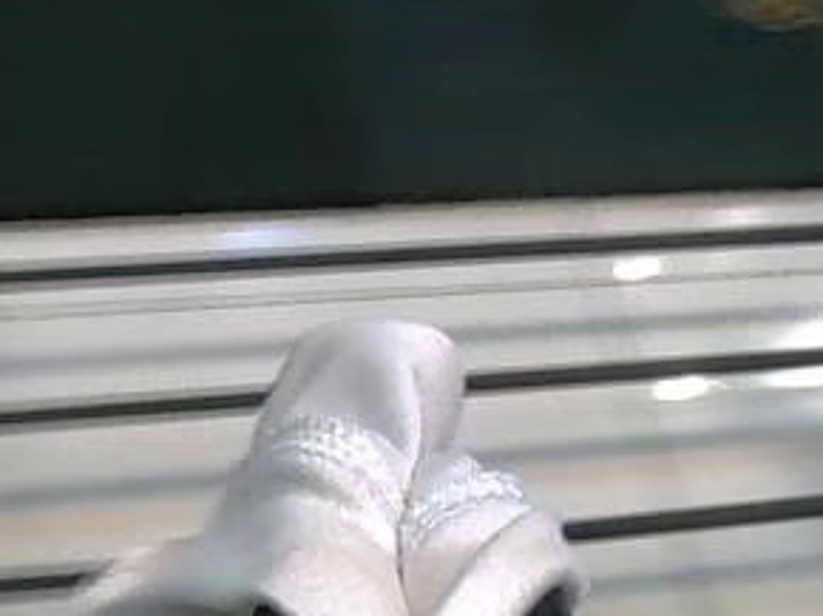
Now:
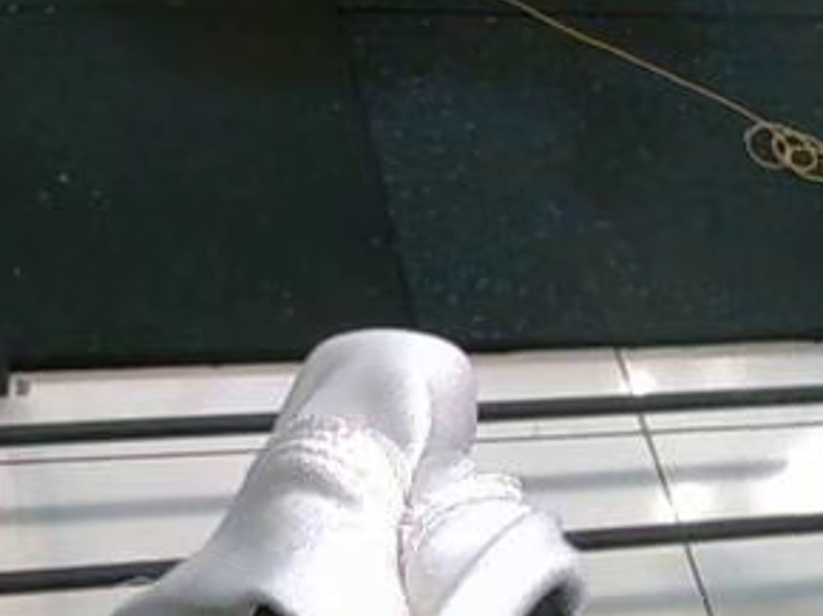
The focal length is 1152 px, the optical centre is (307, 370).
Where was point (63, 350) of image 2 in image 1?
[4, 201]
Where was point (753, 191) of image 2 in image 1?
[722, 40]
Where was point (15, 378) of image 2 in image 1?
out of view
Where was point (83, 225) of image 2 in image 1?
[23, 78]
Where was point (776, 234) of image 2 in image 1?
[743, 79]
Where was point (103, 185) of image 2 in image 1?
[44, 38]
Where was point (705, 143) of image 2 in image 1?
out of view
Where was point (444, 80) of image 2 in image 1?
out of view
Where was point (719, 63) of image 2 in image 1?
out of view
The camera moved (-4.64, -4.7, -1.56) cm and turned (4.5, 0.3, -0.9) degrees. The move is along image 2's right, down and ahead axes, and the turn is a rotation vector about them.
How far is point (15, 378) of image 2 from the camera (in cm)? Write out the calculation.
In image 1: out of view, so can't triangulate
Depth by eye ≈ 90.7 cm
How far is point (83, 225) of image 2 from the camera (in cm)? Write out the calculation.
In image 1: (23, 78)
Lens distortion: small
With the camera's turn undone = (23, 78) rotated by (-4.5, -0.3, 0.9) degrees = (25, 168)
Shift in x = 25 − 83 = -58 px
Pixels from centre = 25 − 307 = -282 px
Depth = (focal length × move right − pixels from centre × move ahead) / shift = (1152 × (-4.64) − (-282) × (-1.56)) / (-58) = (-5345.28 − 439.92) / (-58) = -5785.2 / (-58) = 99.7 cm
